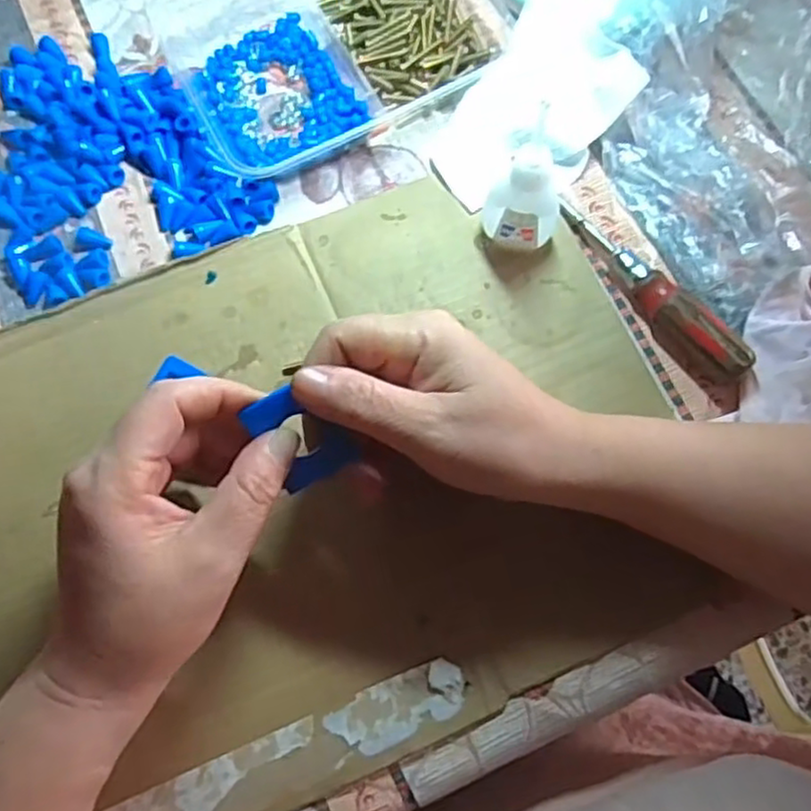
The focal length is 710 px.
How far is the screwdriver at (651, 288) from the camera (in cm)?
34.1
